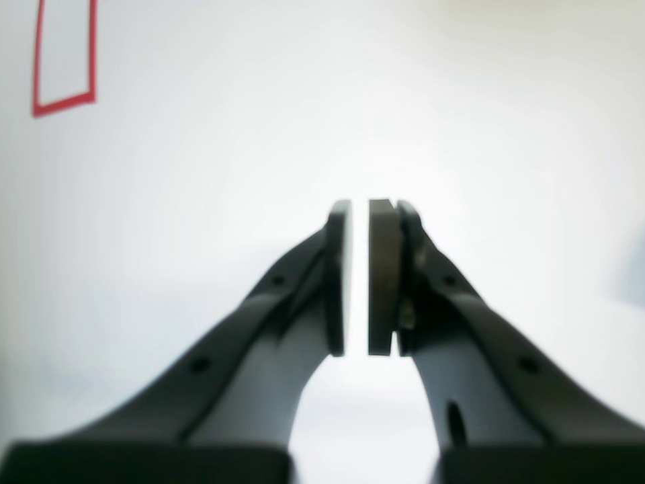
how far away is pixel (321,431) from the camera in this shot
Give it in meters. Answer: roughly 0.205 meters
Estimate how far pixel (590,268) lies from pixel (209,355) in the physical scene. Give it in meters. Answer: roughly 0.151 meters
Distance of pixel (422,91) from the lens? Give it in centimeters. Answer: roughly 18.0 centimeters
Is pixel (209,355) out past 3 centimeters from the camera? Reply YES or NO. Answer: YES
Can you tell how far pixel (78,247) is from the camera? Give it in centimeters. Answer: roughly 33.1 centimeters
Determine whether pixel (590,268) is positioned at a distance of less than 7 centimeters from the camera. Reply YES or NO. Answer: NO
